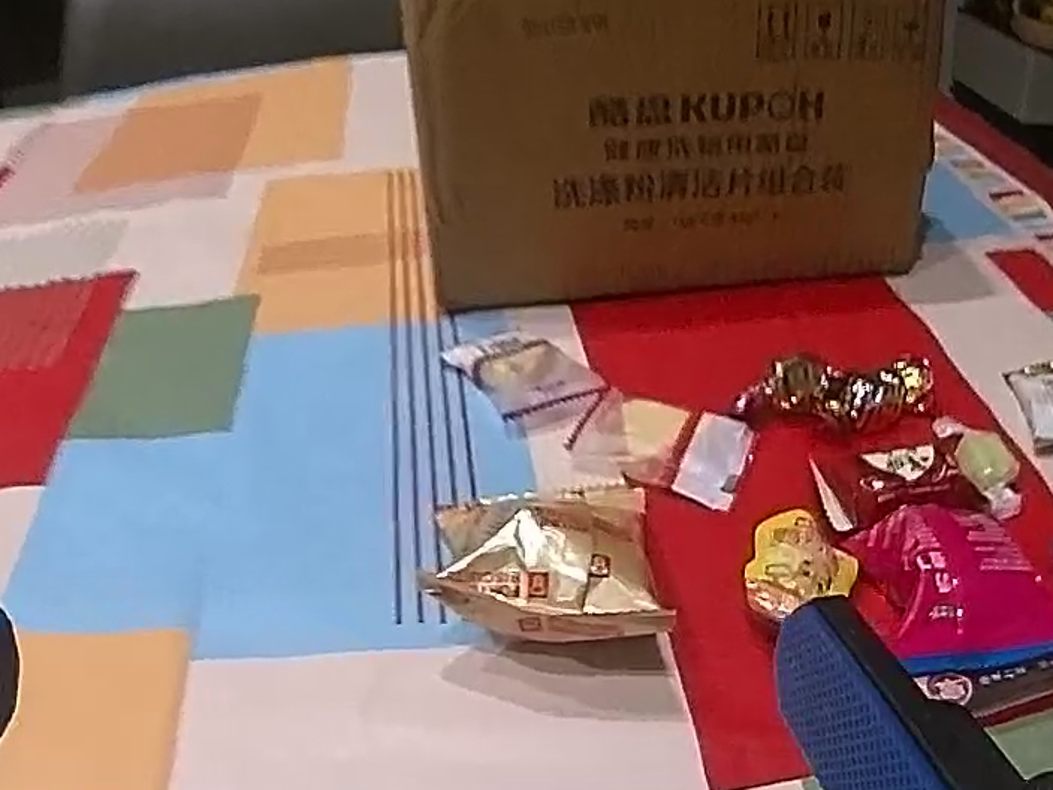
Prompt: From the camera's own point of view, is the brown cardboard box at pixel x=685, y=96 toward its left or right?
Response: right

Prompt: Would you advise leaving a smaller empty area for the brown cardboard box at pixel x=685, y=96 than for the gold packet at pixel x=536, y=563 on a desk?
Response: no

